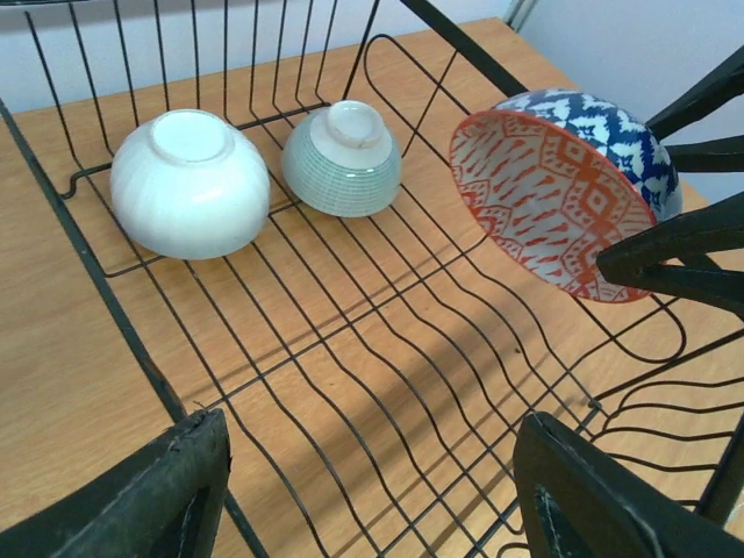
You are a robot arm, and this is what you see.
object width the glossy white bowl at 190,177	11 cm
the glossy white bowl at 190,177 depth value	30 cm
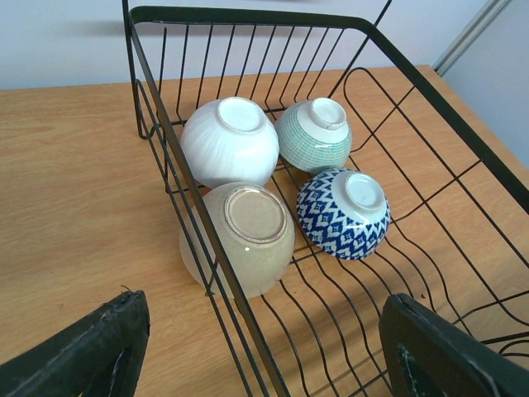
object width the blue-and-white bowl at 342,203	11 cm
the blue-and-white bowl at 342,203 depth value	35 cm
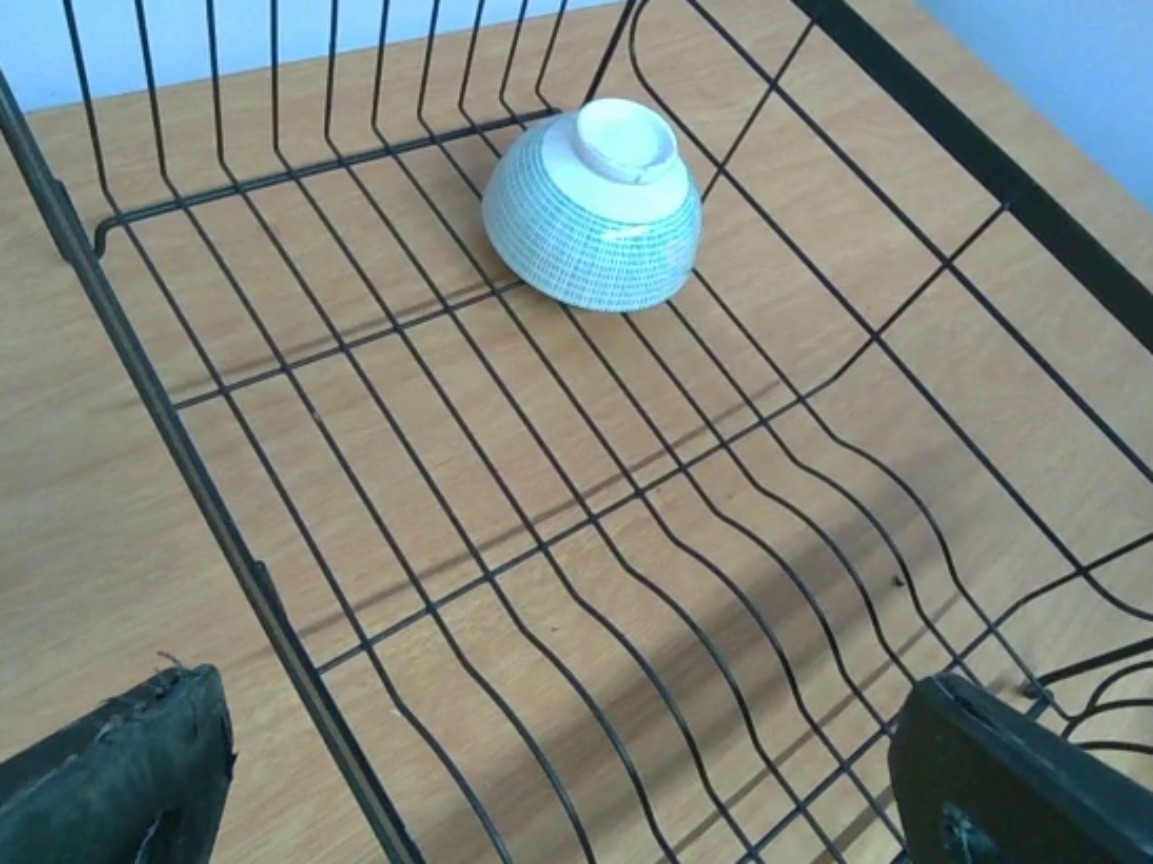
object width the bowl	10 cm
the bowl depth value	37 cm
